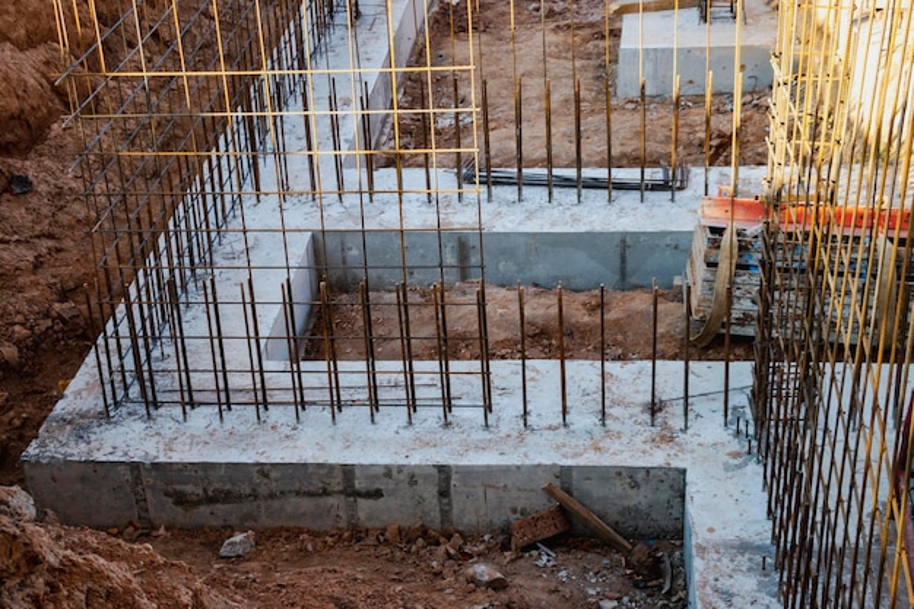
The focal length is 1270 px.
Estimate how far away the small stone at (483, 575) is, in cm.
552.5
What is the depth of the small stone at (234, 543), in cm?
589.5
